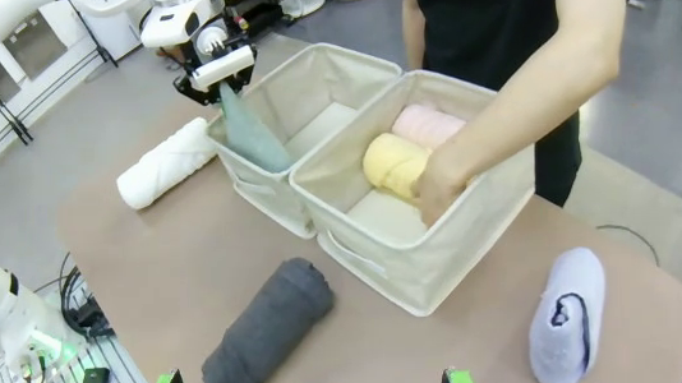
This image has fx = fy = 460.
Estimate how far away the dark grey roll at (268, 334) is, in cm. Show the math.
Actual size: about 7.9 cm
Opposite edges: (243, 313), (289, 353)
Apparent size = sqrt((289 - 243)^2 + (353 - 313)^2) = 61 px
Distance from the camera = focal length * actual size / apparent size = 460 * 7.9 / 61 = 59.6 cm
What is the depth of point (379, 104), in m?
0.65
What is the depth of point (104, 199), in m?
0.95
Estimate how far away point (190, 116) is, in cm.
101.7
